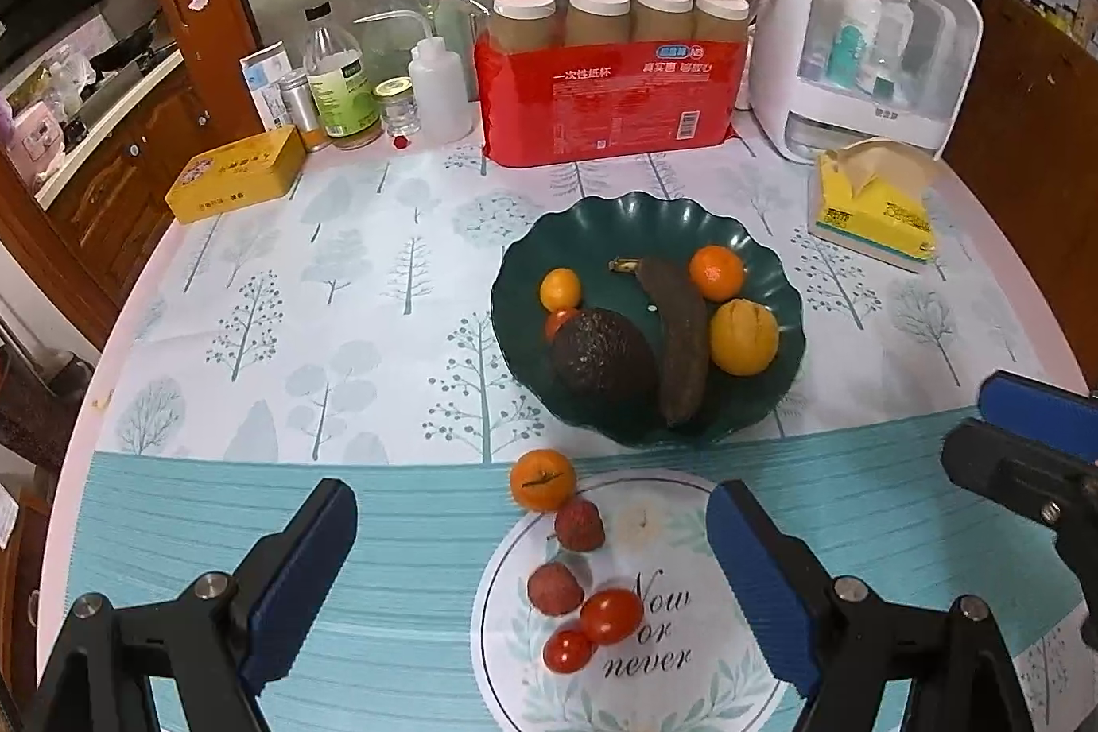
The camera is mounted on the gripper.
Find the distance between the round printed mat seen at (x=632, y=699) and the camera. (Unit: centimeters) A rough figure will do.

23 centimeters

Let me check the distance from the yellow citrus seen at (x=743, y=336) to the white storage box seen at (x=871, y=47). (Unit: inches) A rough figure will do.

18 inches

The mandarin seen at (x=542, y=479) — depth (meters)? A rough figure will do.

0.27 meters

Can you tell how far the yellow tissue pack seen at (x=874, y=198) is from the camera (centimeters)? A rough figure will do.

36 centimeters

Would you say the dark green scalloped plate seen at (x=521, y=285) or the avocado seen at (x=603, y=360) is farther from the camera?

The dark green scalloped plate

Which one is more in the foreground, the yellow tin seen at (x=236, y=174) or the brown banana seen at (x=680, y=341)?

The brown banana

